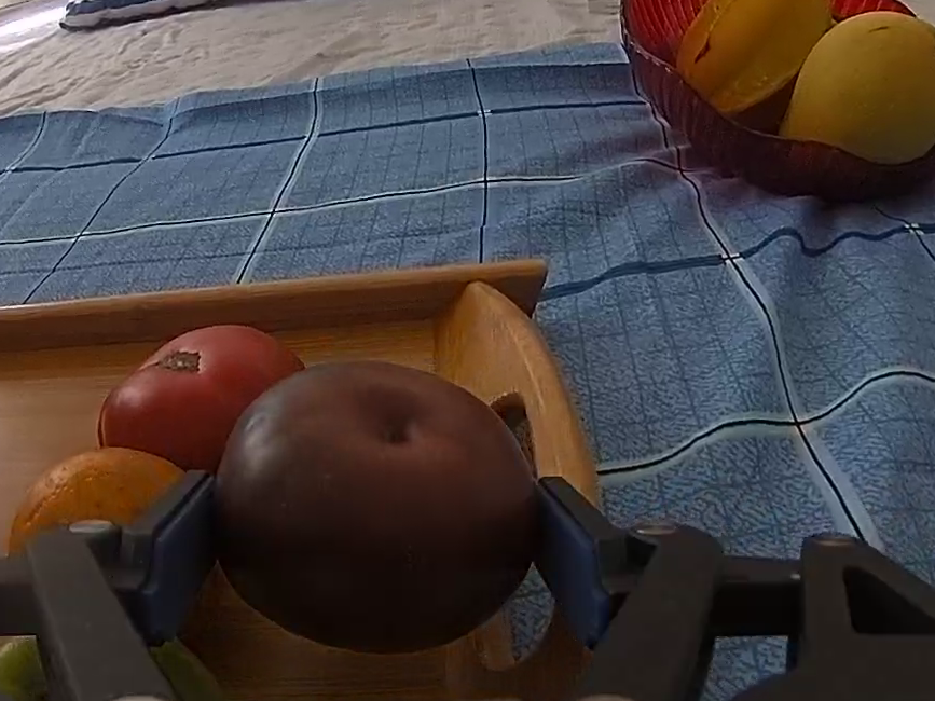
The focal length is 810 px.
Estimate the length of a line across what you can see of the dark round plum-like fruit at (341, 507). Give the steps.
Actual span ≈ 4.9 cm
Endpoints: (217, 507), (539, 507)
Span in the image = 539 − 217 = 322 px
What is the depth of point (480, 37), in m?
0.70
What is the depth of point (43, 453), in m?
0.26
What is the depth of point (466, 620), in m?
0.12
